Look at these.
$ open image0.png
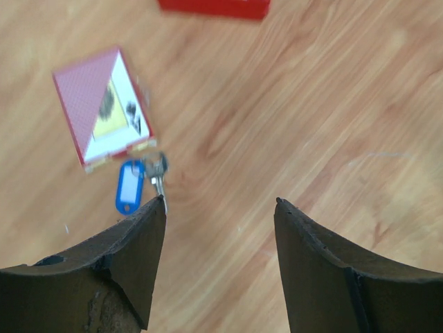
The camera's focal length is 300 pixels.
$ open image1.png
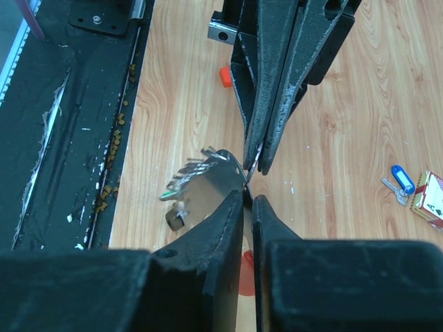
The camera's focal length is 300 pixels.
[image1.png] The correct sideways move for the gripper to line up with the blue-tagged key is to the right.
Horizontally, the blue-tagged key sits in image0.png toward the left.
